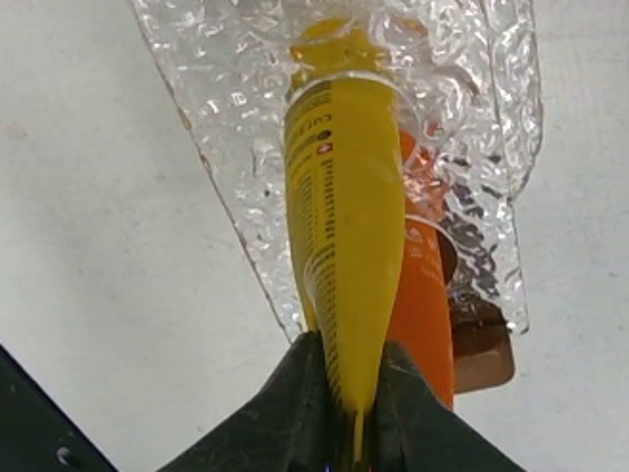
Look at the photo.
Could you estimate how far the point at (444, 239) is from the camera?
About 8.3 in from the camera.
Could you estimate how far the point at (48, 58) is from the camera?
About 9.9 in from the camera.
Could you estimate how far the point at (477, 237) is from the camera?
About 8.3 in from the camera.
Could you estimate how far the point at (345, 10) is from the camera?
About 6.5 in from the camera.
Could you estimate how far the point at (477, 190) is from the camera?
About 7.9 in from the camera.
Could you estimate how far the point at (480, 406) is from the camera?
About 15.0 in from the camera.
